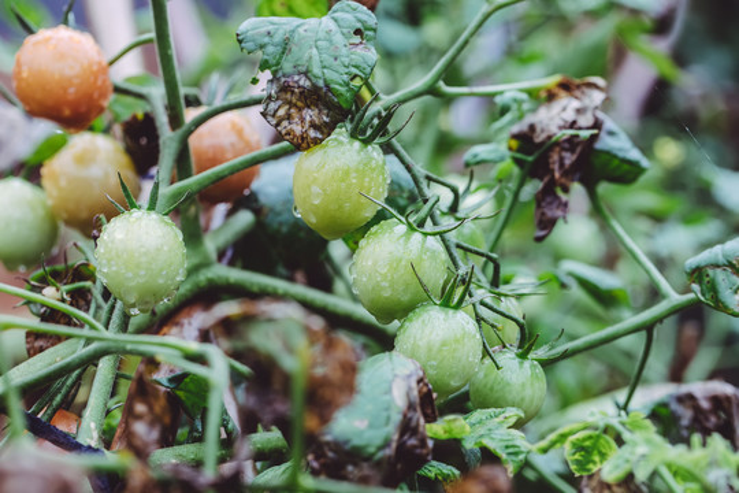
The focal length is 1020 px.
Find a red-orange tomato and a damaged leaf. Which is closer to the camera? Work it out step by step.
Red-orange tomato: at (62, 77), depth: about 32.2 cm
Damaged leaf: at (559, 144), depth: about 35.6 cm
Comparison: 32.2 < 35.6
Closer to the camera: red-orange tomato
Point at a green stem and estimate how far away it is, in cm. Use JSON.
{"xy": [290, 292], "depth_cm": 35.9}
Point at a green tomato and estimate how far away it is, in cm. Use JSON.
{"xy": [340, 184], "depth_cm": 28.5}
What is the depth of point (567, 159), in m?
0.356
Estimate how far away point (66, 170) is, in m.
0.349
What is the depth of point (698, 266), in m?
0.324
